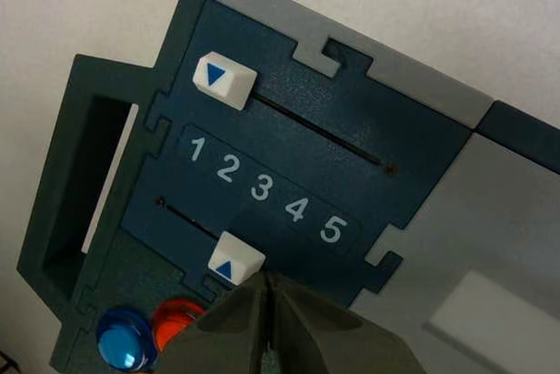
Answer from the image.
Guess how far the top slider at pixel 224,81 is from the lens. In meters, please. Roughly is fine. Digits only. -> 0.12
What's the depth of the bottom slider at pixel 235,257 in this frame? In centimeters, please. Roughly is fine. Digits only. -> 15
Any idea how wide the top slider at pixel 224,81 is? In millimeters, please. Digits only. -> 19
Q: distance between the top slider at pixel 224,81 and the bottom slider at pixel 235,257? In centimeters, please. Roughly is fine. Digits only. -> 6
